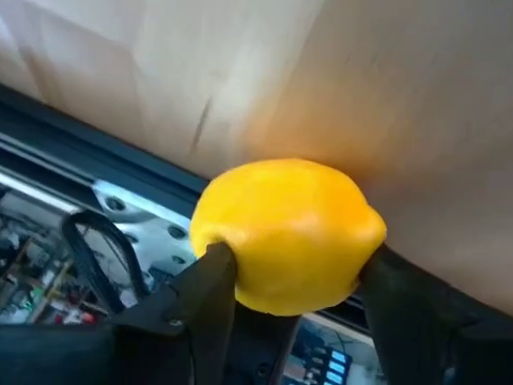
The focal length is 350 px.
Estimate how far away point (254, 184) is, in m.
0.106
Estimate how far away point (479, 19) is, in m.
0.065
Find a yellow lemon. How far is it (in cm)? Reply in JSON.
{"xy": [282, 208], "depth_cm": 9.9}
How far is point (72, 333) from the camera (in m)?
0.036
